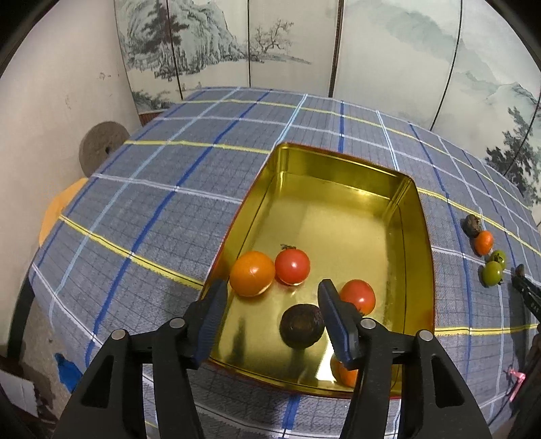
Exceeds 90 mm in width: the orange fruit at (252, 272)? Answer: No.
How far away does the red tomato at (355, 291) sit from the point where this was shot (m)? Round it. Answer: Roughly 0.15 m.
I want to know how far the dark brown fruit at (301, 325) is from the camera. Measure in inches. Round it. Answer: Roughly 6 in.
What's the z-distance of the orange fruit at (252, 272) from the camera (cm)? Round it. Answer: Roughly 16 cm.
